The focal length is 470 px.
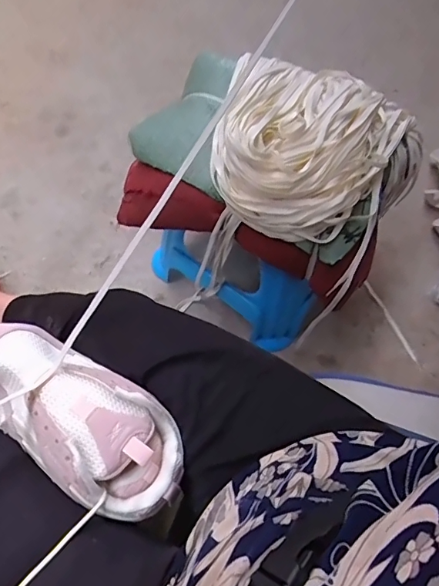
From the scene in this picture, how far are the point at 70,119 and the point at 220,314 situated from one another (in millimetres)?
587

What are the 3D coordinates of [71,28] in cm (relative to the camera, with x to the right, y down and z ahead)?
(-37.4, -66.7, 117.9)

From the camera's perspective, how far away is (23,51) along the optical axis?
3.839 ft

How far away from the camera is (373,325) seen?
91.7cm

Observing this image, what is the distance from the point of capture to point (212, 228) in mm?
660

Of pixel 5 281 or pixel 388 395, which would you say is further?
pixel 5 281

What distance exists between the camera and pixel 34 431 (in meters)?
0.40

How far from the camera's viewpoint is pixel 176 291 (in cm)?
89.4

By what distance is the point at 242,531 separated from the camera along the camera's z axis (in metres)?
0.31

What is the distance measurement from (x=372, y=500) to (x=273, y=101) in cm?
52.1

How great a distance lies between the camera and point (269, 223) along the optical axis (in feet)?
1.96

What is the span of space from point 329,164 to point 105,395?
38.6 centimetres

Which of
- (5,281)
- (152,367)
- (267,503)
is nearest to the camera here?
(267,503)

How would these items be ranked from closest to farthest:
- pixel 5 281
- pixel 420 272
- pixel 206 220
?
1. pixel 206 220
2. pixel 5 281
3. pixel 420 272

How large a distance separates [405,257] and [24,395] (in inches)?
34.05

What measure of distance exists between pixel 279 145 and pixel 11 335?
0.38 metres

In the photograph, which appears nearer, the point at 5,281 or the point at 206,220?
the point at 206,220

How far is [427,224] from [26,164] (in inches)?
36.14

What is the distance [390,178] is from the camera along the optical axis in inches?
26.85

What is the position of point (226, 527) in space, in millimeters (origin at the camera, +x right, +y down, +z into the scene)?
(5, 168, 335)

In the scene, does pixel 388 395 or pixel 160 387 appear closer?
pixel 160 387

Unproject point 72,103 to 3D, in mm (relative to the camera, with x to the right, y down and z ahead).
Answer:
(-343, -439, 1087)

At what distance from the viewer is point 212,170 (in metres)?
0.62
